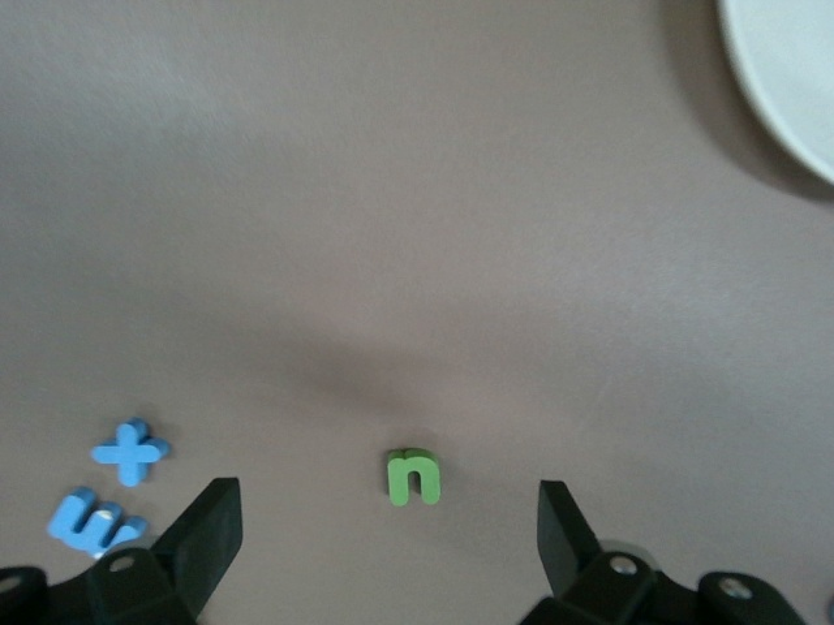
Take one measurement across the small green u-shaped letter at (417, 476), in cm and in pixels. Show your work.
Actual span ≈ 2.3 cm
Endpoints: (389, 478), (440, 476)
Span in the image = √((440 − 389)² + (478 − 476)²) = 51 px
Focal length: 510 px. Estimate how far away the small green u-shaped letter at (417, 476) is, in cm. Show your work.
Distance = focal length × actual span ÷ span in the image = 510 × 2.3 ÷ 51 = 23.0 cm
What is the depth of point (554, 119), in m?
0.208
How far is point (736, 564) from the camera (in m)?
0.248
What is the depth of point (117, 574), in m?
0.100
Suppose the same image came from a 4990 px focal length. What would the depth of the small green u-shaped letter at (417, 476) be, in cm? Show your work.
Distance = focal length × actual span ÷ span in the image = 4990 × 2.3 ÷ 51 = 225.0 cm
